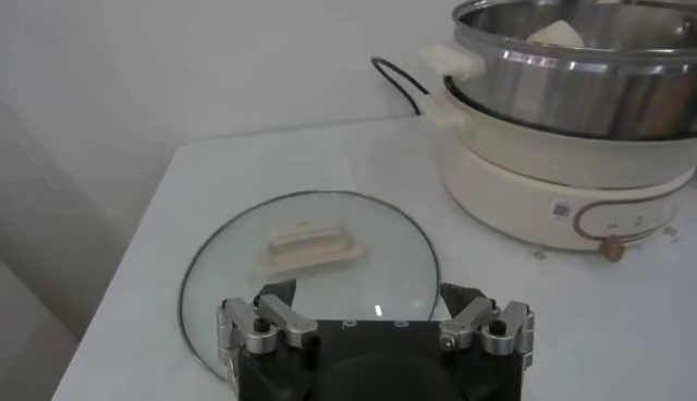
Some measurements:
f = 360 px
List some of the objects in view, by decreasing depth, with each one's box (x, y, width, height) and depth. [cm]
- black power cord: [370, 57, 59, 59], 58.6 cm
- glass pot lid: [179, 191, 261, 187], 37.8 cm
- cream electric cooker: [421, 0, 276, 262], 31.6 cm
- stainless steel steamer pot: [447, 0, 250, 141], 27.9 cm

